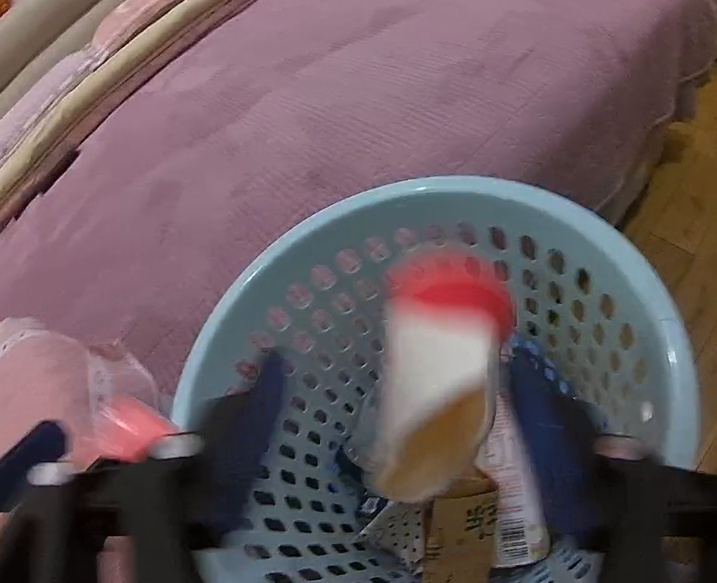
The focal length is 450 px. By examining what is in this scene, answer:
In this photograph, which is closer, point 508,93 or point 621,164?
point 508,93

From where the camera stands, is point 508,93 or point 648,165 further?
point 648,165

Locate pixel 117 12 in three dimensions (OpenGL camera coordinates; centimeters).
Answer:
(-98.1, 104.7, -133.6)

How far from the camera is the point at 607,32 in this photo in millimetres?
561

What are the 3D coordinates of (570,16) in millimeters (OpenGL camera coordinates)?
(357, 467, -608)

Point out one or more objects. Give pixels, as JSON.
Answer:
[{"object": "paper cup", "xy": [439, 382]}]

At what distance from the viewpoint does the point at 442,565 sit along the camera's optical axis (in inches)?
9.96

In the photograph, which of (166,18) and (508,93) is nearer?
(508,93)

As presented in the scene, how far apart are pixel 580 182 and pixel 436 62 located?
0.303 metres

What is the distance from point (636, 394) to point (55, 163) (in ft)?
5.443

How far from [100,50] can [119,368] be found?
1.499m

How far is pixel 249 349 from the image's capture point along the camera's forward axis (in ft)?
0.934

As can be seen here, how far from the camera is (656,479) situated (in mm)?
69

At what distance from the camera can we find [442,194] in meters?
0.257

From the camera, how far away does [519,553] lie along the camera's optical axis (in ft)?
0.823

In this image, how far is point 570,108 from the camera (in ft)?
1.733

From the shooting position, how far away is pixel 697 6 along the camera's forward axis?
0.612 meters

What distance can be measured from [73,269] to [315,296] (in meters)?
0.731
